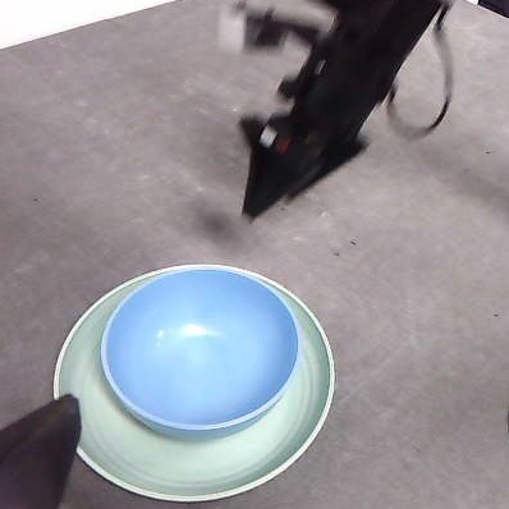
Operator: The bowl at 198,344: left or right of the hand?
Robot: Left
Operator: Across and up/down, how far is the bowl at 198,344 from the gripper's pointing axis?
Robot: 79 millimeters to the left, 147 millimeters down
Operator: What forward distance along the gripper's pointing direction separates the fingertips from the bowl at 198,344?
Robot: Approx. 305 millimeters
